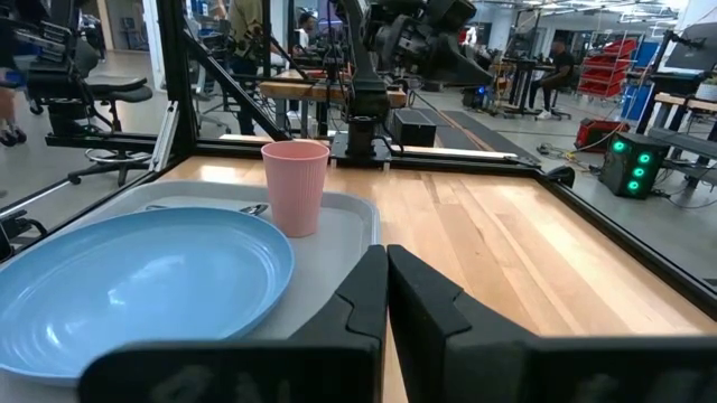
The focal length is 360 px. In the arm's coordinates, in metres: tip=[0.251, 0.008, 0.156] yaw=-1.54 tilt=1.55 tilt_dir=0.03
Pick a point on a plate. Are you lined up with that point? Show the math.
Plate: at (133, 279)
Where the gripper would land if it went straight down: below the image
Gap right in the image ~ -0.222 m
Gap up in the image ~ 0.199 m
Image right, in the arm's axes = (cos(yaw), sin(yaw)) = (cos(-1.54), sin(-1.54)) = (0.031, -1.000)
Image up, in the arm's axes = (-sin(yaw), cos(yaw)) = (1.000, 0.031)
Move = gap right * image right + gap up * image up = -0.222 * (0.031, -1.000) + 0.199 * (1.000, 0.031) = (0.192, 0.228) m
Goal = tip + move = (0.251, 0.008) + (0.192, 0.228) = (0.443, 0.236) m
Distance to move = sqrt(0.192**2 + 0.228**2) = 0.298 m
Lined up (within 0.02 m)? 0.298 >= 0.02, so no
